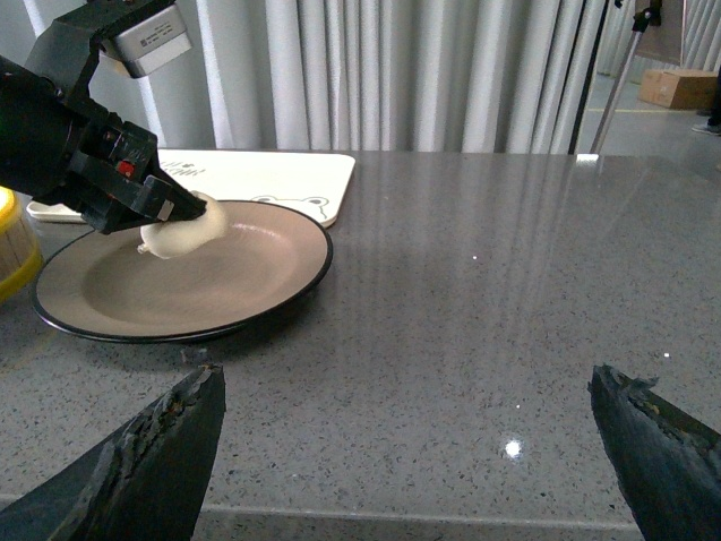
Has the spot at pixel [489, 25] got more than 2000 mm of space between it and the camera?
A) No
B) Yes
A)

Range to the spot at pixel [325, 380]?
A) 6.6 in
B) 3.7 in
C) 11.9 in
C)

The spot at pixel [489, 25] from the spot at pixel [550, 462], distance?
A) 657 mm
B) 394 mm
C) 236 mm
A)

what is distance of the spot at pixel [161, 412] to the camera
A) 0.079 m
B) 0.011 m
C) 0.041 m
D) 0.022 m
A)

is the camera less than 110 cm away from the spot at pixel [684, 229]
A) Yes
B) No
A)

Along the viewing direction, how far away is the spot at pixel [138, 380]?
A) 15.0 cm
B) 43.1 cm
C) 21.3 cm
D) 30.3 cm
D)

